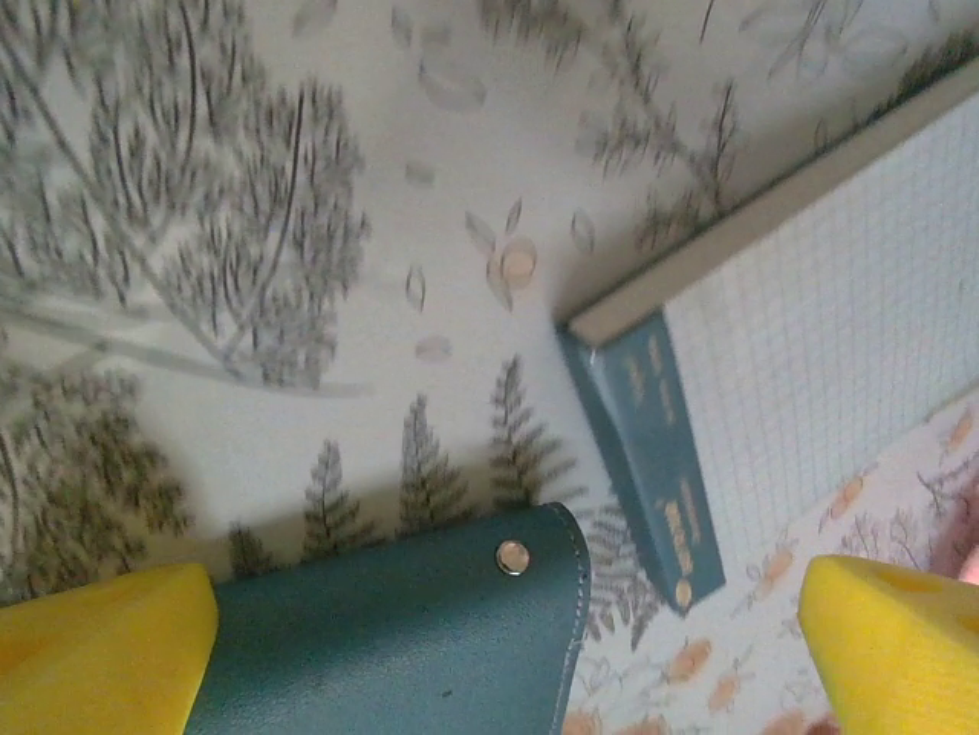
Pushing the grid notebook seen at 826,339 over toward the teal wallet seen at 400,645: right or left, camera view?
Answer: Left.
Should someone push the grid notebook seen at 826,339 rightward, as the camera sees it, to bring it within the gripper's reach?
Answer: No.
